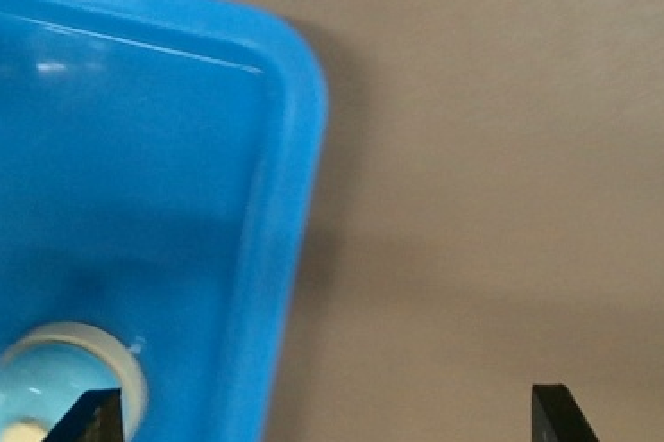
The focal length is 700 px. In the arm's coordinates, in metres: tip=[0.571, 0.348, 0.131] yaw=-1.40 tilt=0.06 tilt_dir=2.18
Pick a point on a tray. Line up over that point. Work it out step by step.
Tray: at (278, 305)
Going straight down, the gripper lands at: (360, 242)
Offset right in the picture ~ -0.031 m
Offset up in the picture ~ -0.016 m
Picture right, in the arm's axes = (cos(yaw), sin(yaw)) = (cos(-1.40), sin(-1.40)) = (0.170, -0.985)
Picture up, in the arm's axes = (-sin(yaw), cos(yaw)) = (0.985, 0.170)
Move = offset right * picture right + offset up * picture up = -0.031 * (0.170, -0.985) + (-0.016) * (0.985, 0.170) = (-0.021, 0.028) m
Goal = tip + move = (0.571, 0.348) + (-0.021, 0.028) = (0.550, 0.376) m
Distance to move = sqrt((-0.021)**2 + 0.028**2) = 0.035 m
Lined up before moving (within 0.02 m)? 0.035 >= 0.02, so no
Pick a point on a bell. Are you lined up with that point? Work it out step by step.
Bell: at (45, 401)
Going straight down, the gripper lands at: (360, 242)
Offset right in the picture ~ -0.122 m
Offset up in the picture ~ -0.052 m
Picture right, in the arm's axes = (cos(yaw), sin(yaw)) = (cos(-1.40), sin(-1.40)) = (0.170, -0.985)
Picture up, in the arm's axes = (-sin(yaw), cos(yaw)) = (0.985, 0.170)
Move = offset right * picture right + offset up * picture up = -0.122 * (0.170, -0.985) + (-0.052) * (0.985, 0.170) = (-0.072, 0.111) m
Goal = tip + move = (0.571, 0.348) + (-0.072, 0.111) = (0.499, 0.459) m
Distance to move = sqrt((-0.072)**2 + 0.111**2) = 0.132 m
Lined up (within 0.02 m)? 0.132 >= 0.02, so no
